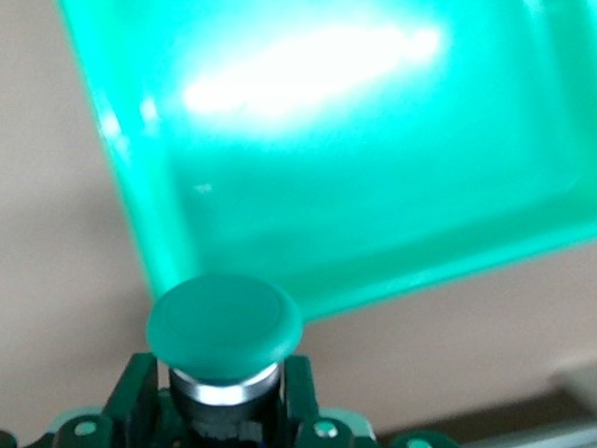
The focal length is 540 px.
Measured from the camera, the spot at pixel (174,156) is 28.5cm away.
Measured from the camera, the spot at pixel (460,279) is 30.5cm away.
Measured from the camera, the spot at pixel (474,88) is 28.8cm away.
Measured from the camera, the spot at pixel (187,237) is 29.0cm away.
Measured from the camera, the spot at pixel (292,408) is 13.1cm away.
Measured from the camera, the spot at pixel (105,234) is 29.0cm away.
